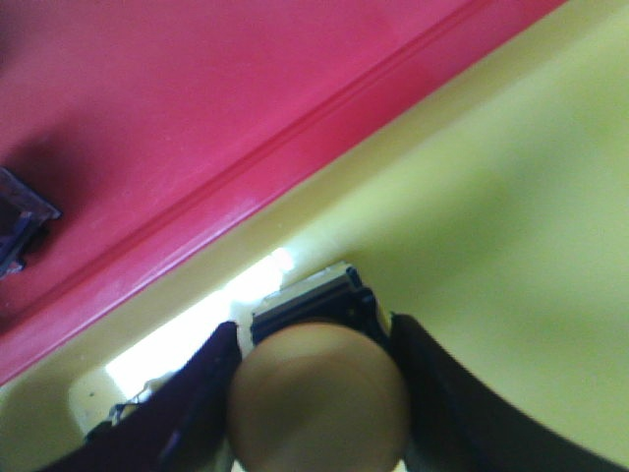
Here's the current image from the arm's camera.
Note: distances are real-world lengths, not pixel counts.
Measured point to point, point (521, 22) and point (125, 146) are six inches apart.
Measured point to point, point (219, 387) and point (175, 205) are five inches apart.
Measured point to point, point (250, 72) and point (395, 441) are six inches apart.
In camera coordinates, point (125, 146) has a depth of eight inches.
